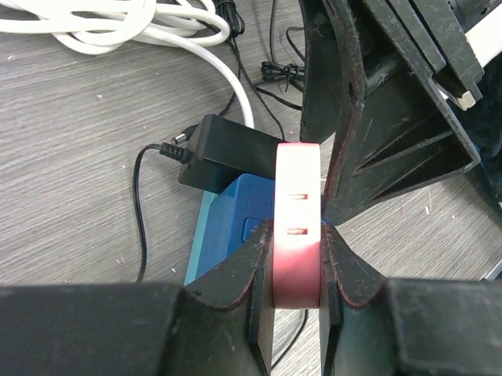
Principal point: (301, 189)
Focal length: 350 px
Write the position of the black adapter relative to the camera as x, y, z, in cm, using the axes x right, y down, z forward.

-4.0, -2.3, 20.9

